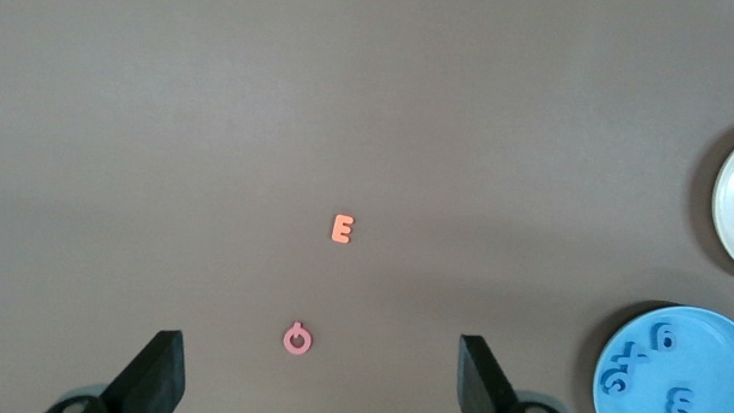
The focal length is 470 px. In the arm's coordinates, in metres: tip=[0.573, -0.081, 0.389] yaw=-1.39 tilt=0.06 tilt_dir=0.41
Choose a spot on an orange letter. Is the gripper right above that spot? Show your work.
Orange letter: pixel (341, 232)
Going straight down, the gripper lands at: (348, 224)
Offset right in the image: about -0.009 m
Offset up in the image: about -0.010 m
Image right, in the arm's axes = (cos(yaw), sin(yaw)) = (cos(-1.39), sin(-1.39)) = (0.180, -0.984)
Image up, in the arm's axes = (-sin(yaw), cos(yaw)) = (0.984, 0.180)
Move = offset right * image right + offset up * image up = -0.009 * (0.180, -0.984) + (-0.010) * (0.984, 0.180) = (-0.011, 0.007) m
Target = tip + move = (0.573, -0.081) + (-0.011, 0.007) = (0.562, -0.074) m
Distance to move = sqrt((-0.011)^2 + 0.007^2) = 0.013 m
Lined up (within 0.02 m)? 0.013 < 0.02, so yes
